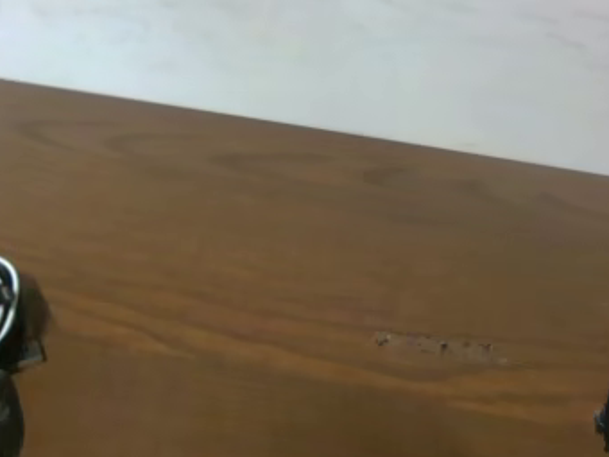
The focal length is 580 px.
Operator: So which is further, the spot at (133, 278) or the spot at (140, 133)? Answer in a sentence.
Robot: I'd go with the spot at (140, 133).
Operator: Estimate the distance that separates the spot at (479, 72) and the spot at (590, 389). Tell me briefly.
Robot: Roughly 32.2 cm.
Operator: For this image, determine the depth of the spot at (479, 72). Answer in a sentence.
Robot: It's about 55.1 cm away.
